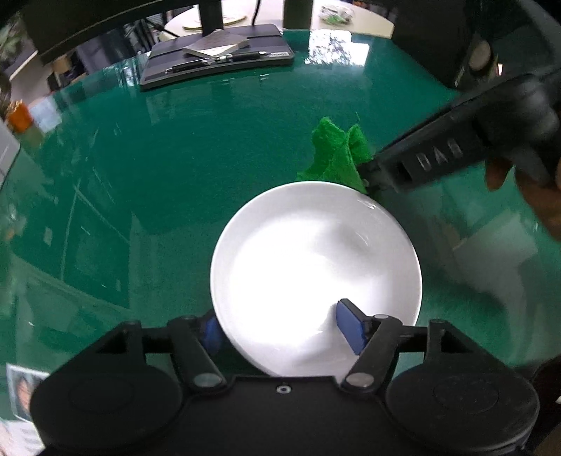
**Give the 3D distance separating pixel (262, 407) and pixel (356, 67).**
42.6 cm

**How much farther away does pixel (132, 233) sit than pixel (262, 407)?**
14.3 cm

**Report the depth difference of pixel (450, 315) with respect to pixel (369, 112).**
-9.5 cm

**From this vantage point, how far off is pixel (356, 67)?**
32.3 cm

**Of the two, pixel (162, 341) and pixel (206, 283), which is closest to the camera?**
Pixel (162, 341)

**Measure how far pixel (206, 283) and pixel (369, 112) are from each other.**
25.7 cm

